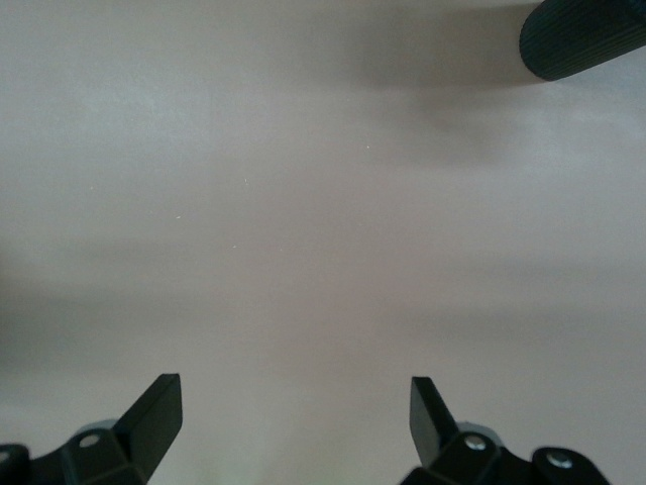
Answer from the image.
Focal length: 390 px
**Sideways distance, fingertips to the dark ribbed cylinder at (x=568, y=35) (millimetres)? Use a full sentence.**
With respect to the gripper tips, the lateral displacement of the dark ribbed cylinder at (x=568, y=35) is 250mm to the right.

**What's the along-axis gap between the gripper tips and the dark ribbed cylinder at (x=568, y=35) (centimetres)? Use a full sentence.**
Depth-wise, along the approach, the dark ribbed cylinder at (x=568, y=35) lies in front of the fingers by 23.9cm.

